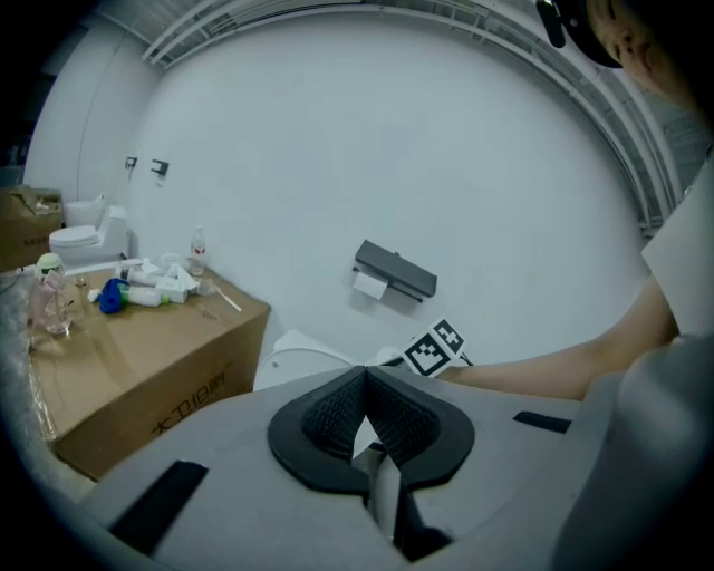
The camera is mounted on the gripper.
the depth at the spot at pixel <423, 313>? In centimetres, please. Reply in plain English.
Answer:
The spot at pixel <423, 313> sits about 63.0cm away.
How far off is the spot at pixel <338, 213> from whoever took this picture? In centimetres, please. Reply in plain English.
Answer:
Its depth is about 58.7cm.
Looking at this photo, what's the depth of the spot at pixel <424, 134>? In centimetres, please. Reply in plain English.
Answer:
49.1cm or so.
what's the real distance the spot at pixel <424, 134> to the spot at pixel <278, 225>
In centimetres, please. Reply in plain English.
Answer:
Just about 67.7cm.
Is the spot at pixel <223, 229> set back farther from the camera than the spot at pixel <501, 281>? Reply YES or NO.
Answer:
YES
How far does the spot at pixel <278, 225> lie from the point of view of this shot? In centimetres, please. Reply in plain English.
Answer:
Estimated at 62.4cm.
